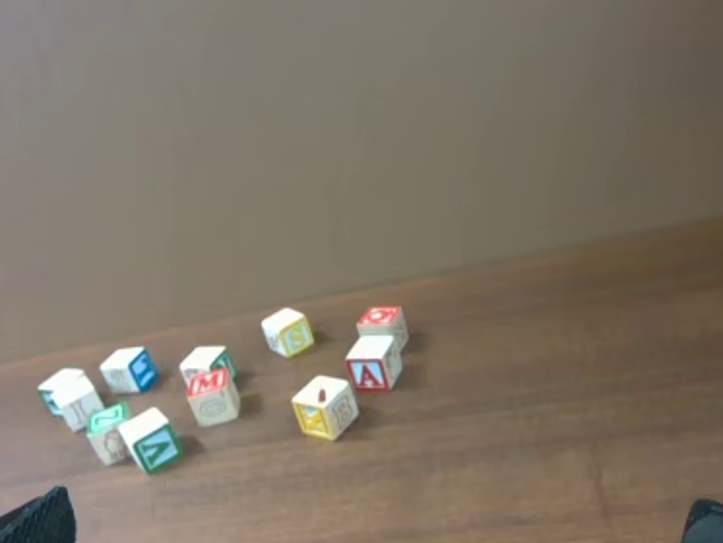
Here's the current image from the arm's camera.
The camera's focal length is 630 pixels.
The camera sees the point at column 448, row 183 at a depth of 60.0 cm.
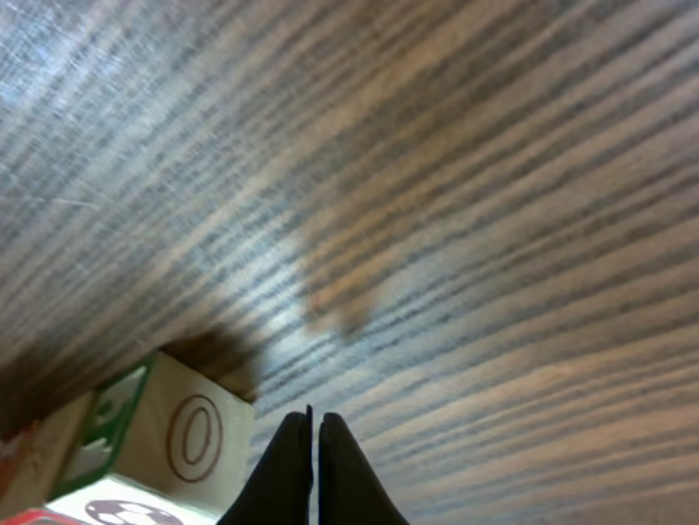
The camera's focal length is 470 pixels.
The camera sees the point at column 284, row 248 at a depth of 8.2 cm.
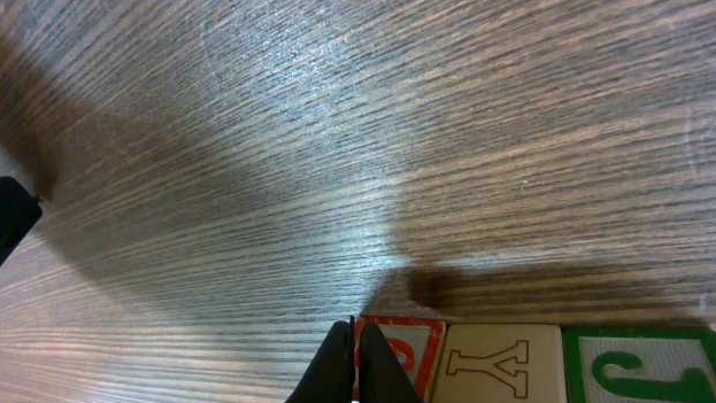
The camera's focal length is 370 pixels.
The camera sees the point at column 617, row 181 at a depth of 7.2 cm.
